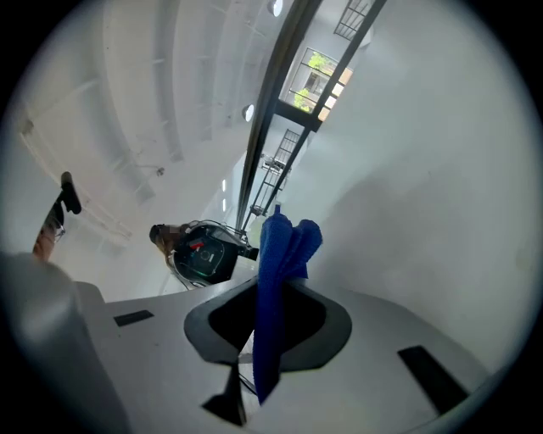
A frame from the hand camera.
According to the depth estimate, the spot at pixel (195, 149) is 359.1 centimetres from the camera.
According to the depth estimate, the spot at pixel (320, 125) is 46.9 centimetres from the camera.
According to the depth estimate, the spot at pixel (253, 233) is 57.3 centimetres from the camera.
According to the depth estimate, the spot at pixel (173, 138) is 276.1 centimetres from the camera.
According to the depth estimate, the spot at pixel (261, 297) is 9.0 centimetres from the camera.
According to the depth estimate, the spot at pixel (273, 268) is 9.6 centimetres from the camera.
